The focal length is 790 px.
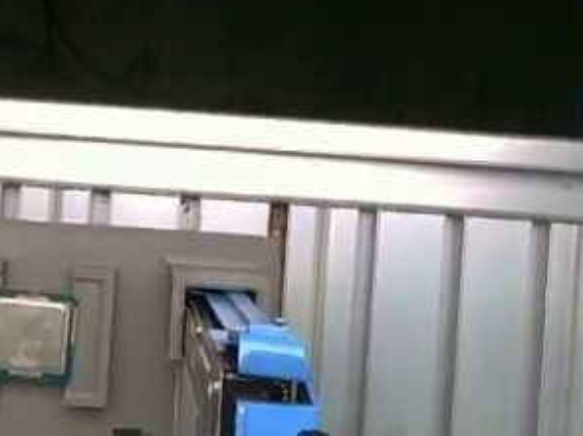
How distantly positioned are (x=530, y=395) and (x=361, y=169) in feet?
0.417

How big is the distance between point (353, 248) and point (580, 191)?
0.107 meters

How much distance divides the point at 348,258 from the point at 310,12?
87.9 cm

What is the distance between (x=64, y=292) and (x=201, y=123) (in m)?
0.094

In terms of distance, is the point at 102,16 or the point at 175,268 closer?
the point at 175,268

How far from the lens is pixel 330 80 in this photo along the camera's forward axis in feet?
3.884

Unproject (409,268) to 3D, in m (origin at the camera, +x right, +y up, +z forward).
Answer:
(0.052, -0.022, 0.364)

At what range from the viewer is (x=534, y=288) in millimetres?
373

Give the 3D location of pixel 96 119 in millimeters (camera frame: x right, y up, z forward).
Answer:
(-86, 43, 338)

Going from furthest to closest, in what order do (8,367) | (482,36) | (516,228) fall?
1. (482,36)
2. (516,228)
3. (8,367)

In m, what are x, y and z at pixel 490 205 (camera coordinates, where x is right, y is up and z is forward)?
(0.088, 0.007, 0.368)

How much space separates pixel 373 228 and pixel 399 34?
2.929 ft

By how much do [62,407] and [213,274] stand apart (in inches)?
3.42

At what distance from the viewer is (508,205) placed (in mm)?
369

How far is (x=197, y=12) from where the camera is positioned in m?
1.147

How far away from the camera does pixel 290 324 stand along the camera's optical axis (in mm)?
356

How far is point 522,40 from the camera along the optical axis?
1.233m

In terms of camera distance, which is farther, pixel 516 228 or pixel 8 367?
pixel 516 228

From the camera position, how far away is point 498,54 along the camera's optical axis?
1.227m

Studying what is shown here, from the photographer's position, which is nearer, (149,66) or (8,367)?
(8,367)

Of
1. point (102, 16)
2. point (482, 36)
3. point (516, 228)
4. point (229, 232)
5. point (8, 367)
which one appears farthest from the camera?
point (482, 36)

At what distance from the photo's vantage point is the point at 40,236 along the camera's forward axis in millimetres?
328

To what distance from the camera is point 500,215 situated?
37.0cm
